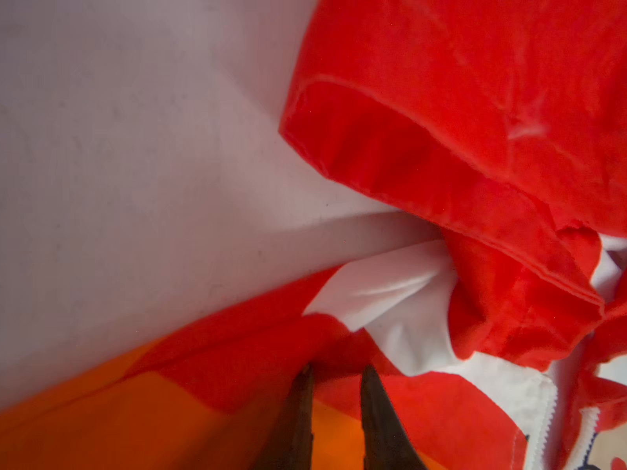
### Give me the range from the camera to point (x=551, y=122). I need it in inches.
3.5 inches

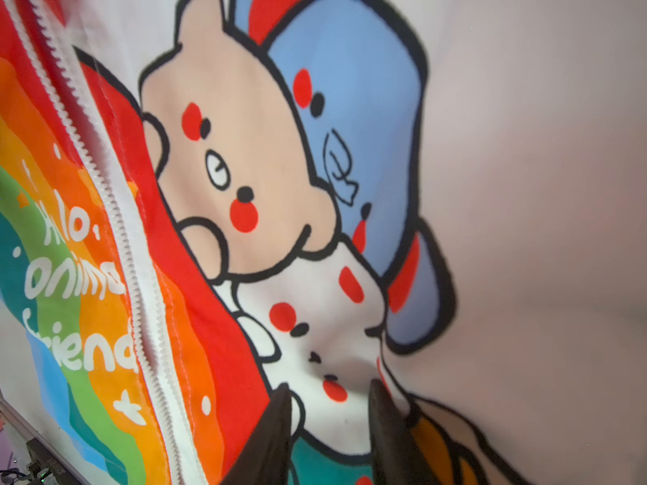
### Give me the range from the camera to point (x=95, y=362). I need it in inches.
7.4 inches

